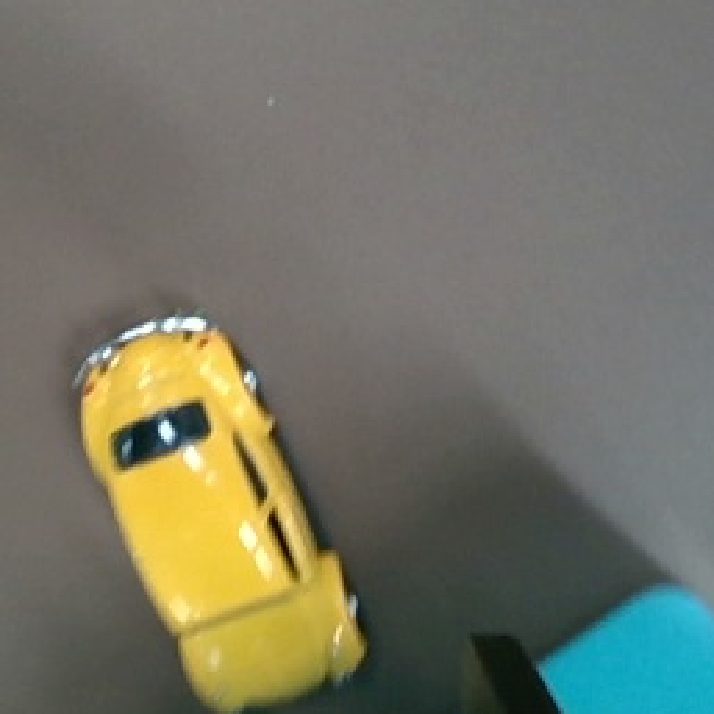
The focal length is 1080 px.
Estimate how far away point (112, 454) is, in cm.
26.6
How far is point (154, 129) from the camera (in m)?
0.282
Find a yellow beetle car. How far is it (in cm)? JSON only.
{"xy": [256, 601], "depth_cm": 26.8}
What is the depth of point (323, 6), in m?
0.273
